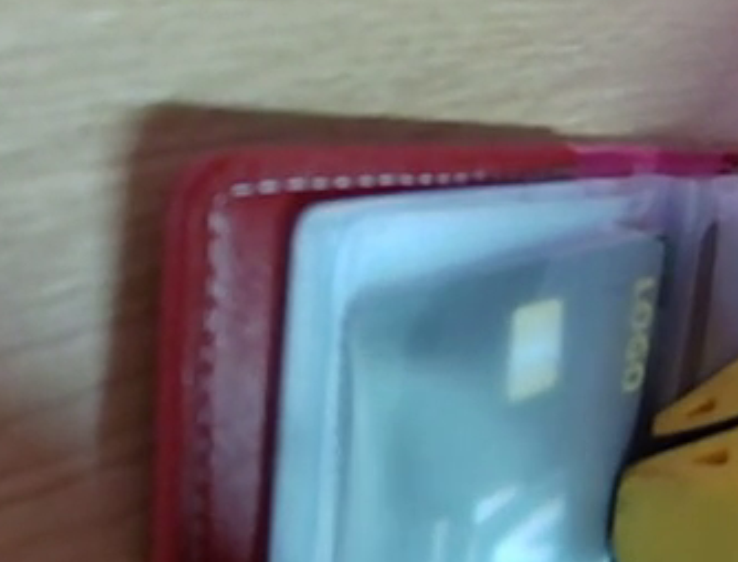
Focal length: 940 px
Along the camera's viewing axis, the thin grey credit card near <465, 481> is 106 millimeters out.
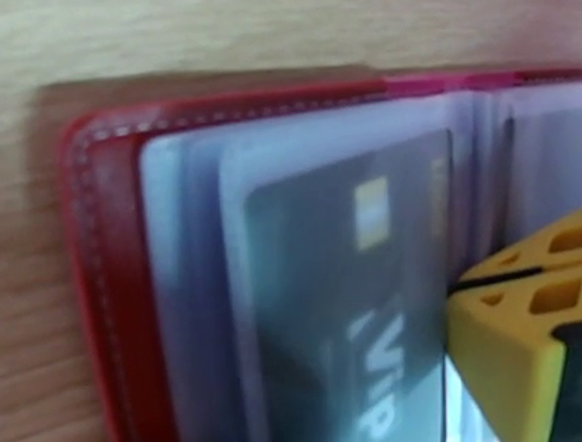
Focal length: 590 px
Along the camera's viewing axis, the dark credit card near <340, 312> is 101 millimeters out.
